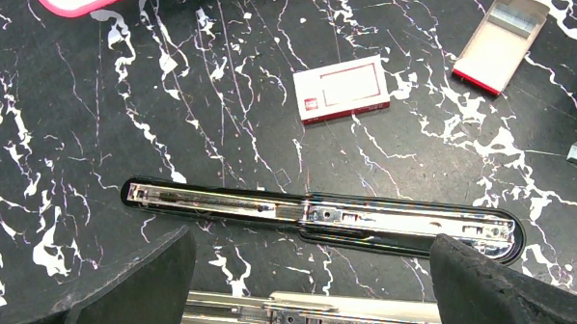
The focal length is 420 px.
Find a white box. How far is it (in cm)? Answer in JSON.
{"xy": [342, 90], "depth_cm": 31.7}
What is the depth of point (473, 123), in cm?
30.8
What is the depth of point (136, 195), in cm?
31.1
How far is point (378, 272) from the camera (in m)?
0.299
